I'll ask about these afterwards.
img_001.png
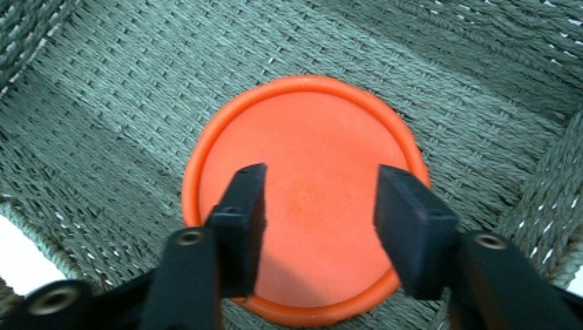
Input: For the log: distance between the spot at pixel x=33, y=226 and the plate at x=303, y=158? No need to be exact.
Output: Around 153mm, point to point.
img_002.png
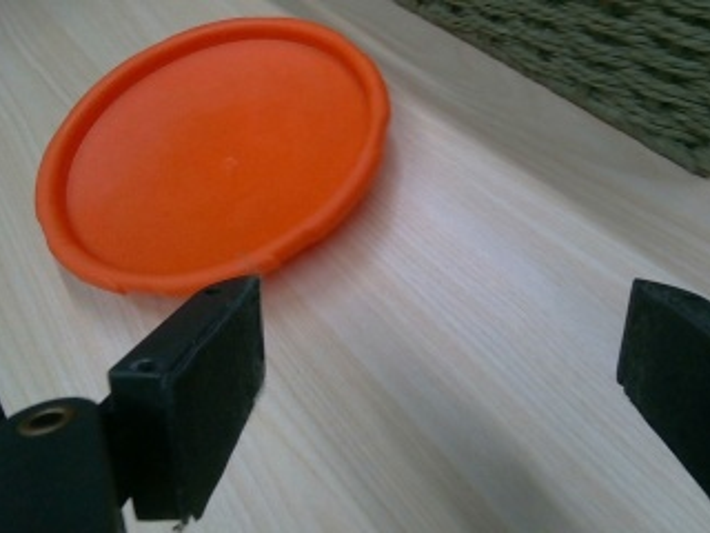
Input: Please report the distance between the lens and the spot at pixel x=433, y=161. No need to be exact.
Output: That's 204mm.
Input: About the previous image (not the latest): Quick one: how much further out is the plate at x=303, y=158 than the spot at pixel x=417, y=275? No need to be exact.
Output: 118mm behind.
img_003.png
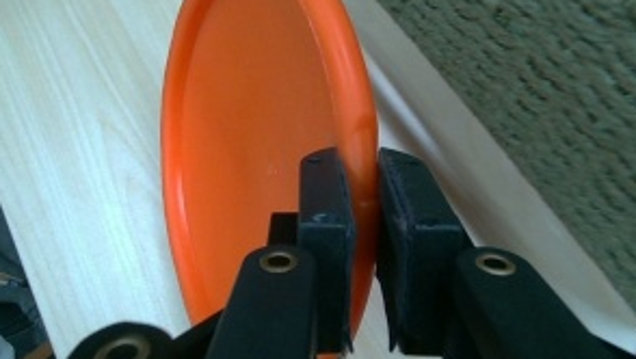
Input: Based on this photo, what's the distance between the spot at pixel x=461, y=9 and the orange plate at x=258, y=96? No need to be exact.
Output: They're about 109mm apart.
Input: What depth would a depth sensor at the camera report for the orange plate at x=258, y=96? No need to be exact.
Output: Approximately 183mm.
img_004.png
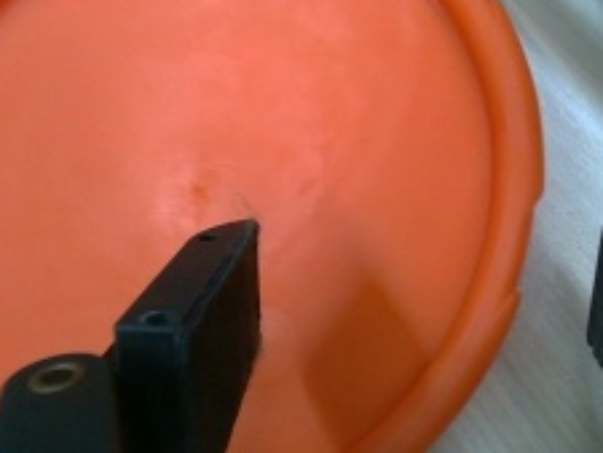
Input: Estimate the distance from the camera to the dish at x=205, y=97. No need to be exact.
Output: Its depth is about 140mm.
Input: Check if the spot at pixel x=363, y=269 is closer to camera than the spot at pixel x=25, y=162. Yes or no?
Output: Yes.
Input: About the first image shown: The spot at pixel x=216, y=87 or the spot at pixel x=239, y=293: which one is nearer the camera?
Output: The nearer one is the spot at pixel x=239, y=293.
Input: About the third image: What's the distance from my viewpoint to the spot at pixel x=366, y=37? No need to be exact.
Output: Roughly 280mm from the viewpoint.
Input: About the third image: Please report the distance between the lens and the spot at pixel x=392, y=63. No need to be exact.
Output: 274mm.
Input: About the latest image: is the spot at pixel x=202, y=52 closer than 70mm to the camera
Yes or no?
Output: No.
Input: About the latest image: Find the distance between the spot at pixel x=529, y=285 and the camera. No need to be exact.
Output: Roughly 116mm.
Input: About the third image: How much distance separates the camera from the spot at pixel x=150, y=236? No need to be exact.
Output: Approximately 251mm.
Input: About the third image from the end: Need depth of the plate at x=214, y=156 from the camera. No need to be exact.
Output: Approximately 224mm.
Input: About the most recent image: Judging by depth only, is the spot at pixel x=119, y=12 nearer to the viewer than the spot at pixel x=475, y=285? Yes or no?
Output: No.
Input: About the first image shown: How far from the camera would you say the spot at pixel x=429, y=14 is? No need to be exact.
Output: Roughly 208mm from the viewpoint.
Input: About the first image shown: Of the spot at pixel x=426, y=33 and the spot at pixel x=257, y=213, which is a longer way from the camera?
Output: Probably the spot at pixel x=426, y=33.
